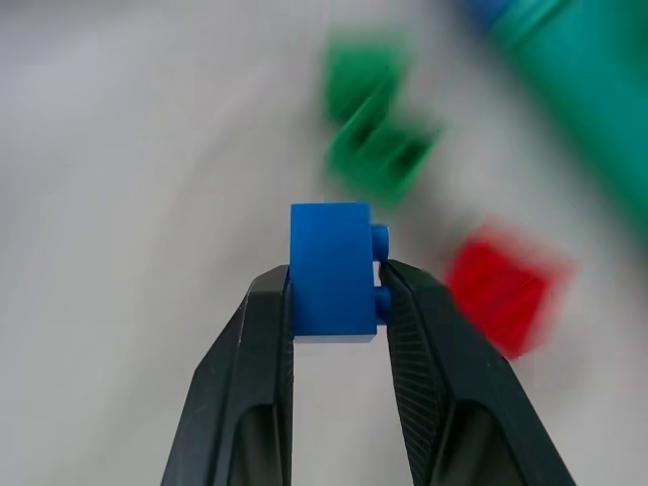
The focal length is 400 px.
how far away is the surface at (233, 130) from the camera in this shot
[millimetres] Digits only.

176

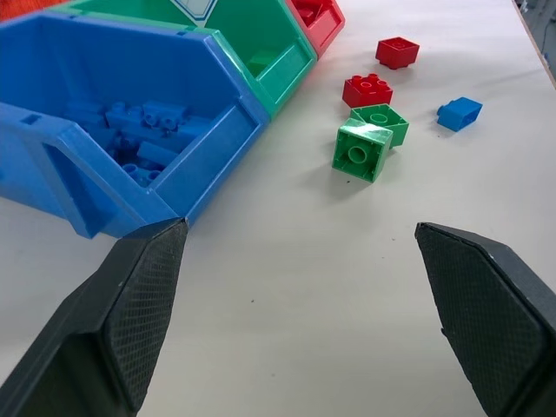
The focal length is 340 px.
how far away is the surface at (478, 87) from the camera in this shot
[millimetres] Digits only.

330

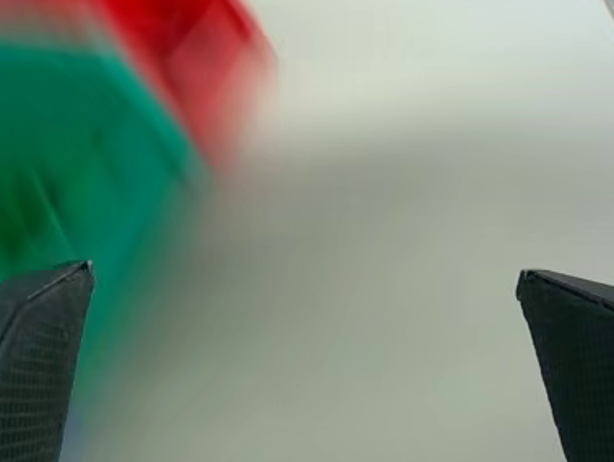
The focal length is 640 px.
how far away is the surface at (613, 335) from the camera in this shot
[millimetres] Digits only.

79

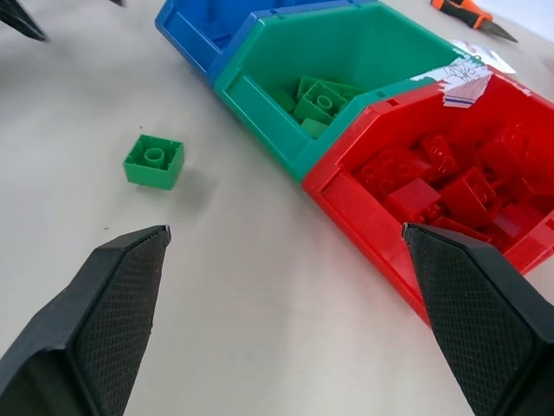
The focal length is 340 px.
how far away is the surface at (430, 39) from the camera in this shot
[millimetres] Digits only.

286

